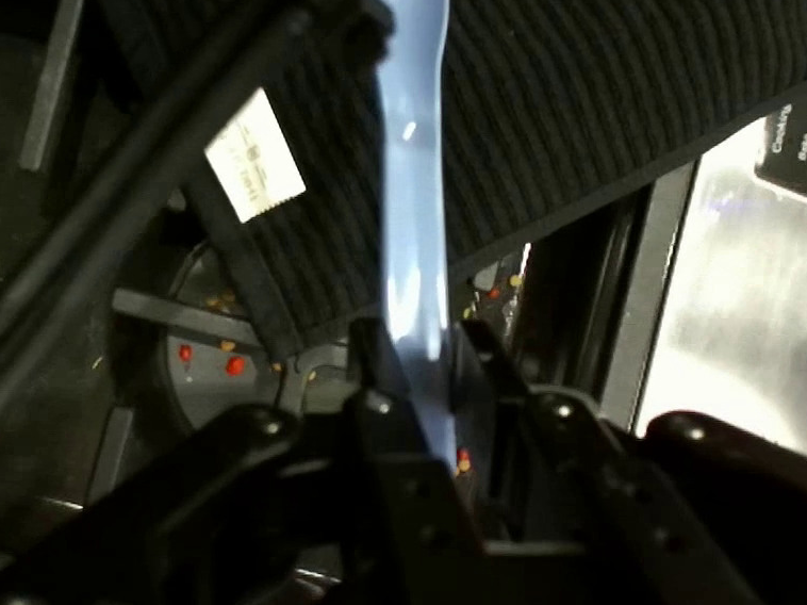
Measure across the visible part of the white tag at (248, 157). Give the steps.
Real size ≈ 2.9 cm
Opposite edges: (215, 174), (285, 139)
Apparent size = sqrt((285 - 215)^2 + (174 - 139)^2) = 78 px
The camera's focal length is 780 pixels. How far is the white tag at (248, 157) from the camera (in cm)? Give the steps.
Distance = focal length * real size / apparent size = 780 * 2.9 / 78 = 29.0 cm
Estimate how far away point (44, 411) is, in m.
0.359
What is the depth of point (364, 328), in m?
0.161
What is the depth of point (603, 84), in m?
0.286
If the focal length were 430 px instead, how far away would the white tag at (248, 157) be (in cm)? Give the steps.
Distance = focal length * real size / apparent size = 430 * 2.9 / 78 = 16.0 cm
